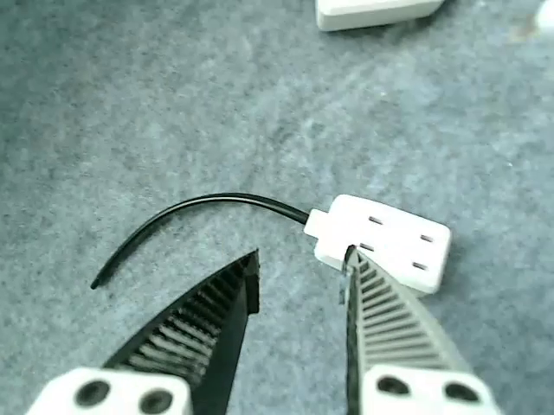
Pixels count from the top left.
Relative to the white outlet socket at (x=385, y=243), the spot at pixel (x=139, y=94) is further back by 2.7 cm.
The z-distance from the camera to the spot at pixel (x=307, y=272) is 18.5 cm.
The camera sees the spot at pixel (x=170, y=116) at a depth of 18.6 cm.
Comparing how far the spot at pixel (x=58, y=160) and the spot at pixel (x=370, y=43) are from the camera, the nearer is the spot at pixel (x=370, y=43).
The estimated distance from the spot at pixel (x=203, y=188) to the white outlet socket at (x=385, y=243) is 8.7 cm.
Taking depth into account, the spot at pixel (x=139, y=94) and the spot at pixel (x=170, y=116) are 1.8 cm apart.
The camera's distance to the spot at pixel (x=253, y=22) comes out to 17.5 cm.
